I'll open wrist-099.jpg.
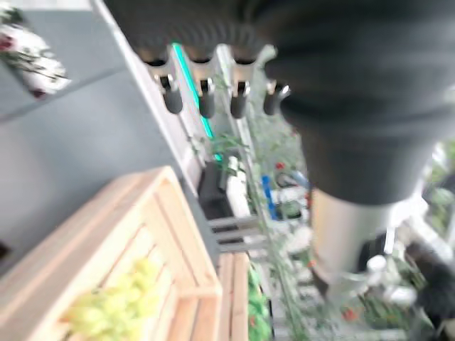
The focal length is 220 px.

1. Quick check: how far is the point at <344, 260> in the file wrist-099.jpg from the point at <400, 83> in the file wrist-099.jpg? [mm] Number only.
90
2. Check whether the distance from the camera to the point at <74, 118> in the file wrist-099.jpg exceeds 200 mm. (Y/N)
Y
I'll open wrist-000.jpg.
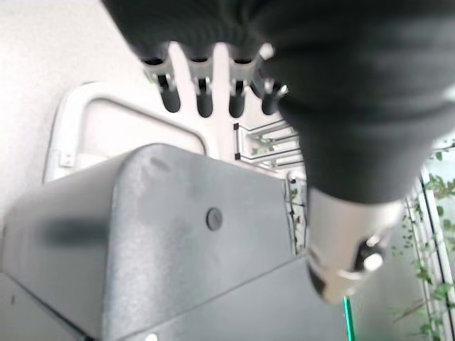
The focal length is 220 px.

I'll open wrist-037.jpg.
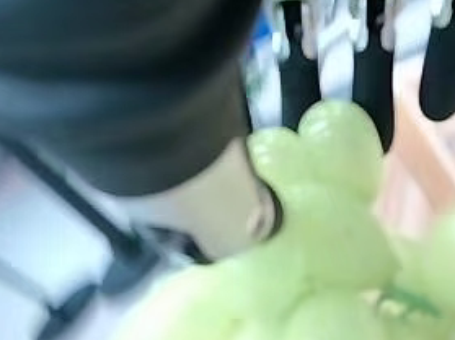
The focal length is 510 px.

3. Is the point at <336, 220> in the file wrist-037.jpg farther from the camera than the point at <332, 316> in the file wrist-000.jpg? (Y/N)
N
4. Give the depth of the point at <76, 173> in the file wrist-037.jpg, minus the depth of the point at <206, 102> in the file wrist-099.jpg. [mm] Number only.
-105
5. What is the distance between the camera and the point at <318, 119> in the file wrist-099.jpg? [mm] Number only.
68
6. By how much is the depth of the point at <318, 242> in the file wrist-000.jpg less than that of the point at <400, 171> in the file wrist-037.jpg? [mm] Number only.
189
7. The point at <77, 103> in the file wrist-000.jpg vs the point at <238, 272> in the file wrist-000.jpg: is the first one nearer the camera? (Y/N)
N
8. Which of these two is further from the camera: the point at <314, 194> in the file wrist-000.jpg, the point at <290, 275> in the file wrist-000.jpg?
point at <290, 275> in the file wrist-000.jpg
